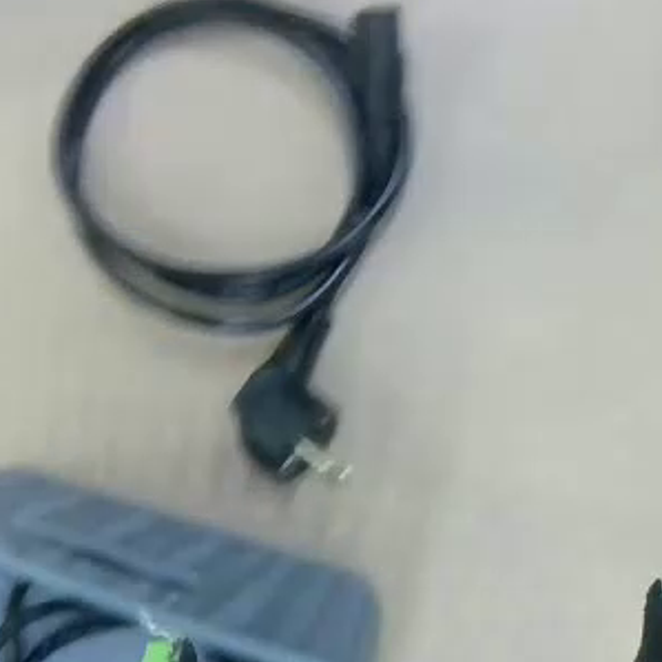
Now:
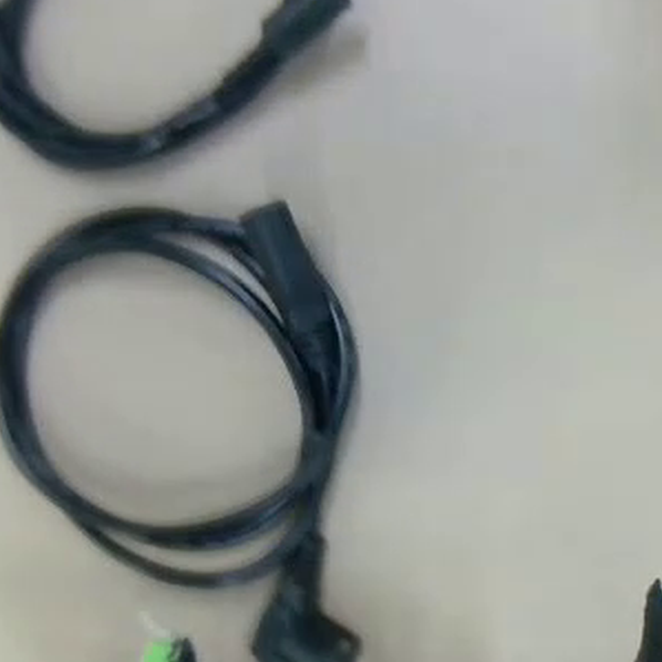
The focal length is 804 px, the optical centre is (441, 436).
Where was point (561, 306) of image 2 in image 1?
[597, 169]
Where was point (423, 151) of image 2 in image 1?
[516, 20]
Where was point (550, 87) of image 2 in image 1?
[632, 3]
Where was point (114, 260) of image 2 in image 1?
[223, 32]
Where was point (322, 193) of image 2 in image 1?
[421, 28]
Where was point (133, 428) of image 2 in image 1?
[184, 180]
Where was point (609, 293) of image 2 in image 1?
[640, 170]
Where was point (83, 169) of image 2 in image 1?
out of view
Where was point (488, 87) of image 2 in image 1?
out of view
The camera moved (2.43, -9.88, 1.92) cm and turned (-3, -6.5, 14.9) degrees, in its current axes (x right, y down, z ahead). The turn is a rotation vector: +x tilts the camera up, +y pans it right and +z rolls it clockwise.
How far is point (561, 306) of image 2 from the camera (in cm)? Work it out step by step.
Match in image 1: (597, 169)
Lens distortion: too large to triangulate
Depth by eye: about 28.7 cm
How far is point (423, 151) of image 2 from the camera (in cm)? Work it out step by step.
Match in image 1: (516, 20)
Lens distortion: too large to triangulate
Depth by eye: about 28.4 cm
